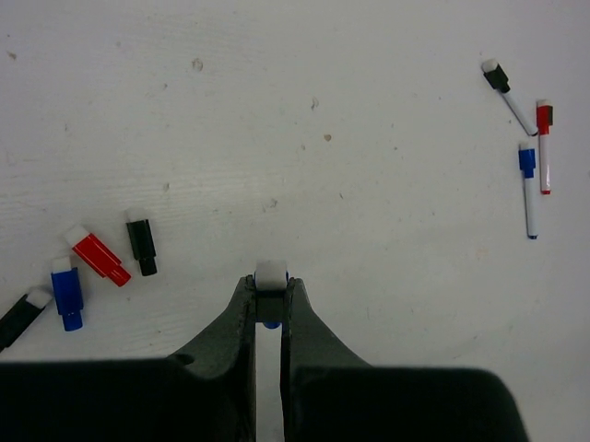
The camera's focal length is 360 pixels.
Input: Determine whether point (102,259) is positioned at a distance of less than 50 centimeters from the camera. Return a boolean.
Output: True
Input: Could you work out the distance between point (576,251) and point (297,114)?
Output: Approx. 439 millimeters
